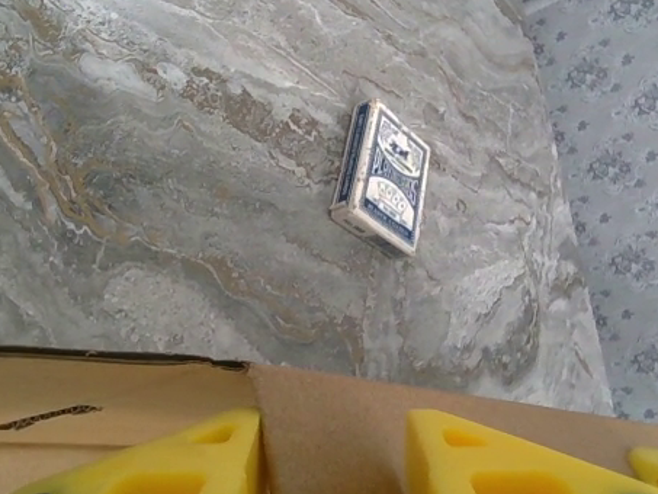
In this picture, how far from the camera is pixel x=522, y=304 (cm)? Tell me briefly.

From the lens, pixel x=522, y=304 is about 51.5 cm away.

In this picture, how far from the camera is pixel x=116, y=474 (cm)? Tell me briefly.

From the lens, pixel x=116, y=474 is about 7.0 cm away.

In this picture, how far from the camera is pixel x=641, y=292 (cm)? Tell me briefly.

From the lens, pixel x=641, y=292 is about 65.6 cm away.

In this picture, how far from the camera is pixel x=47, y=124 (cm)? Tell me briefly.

From the lens, pixel x=47, y=124 is about 24.1 cm away.

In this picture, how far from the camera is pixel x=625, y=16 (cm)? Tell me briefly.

From the lens, pixel x=625, y=16 is about 64.5 cm away.

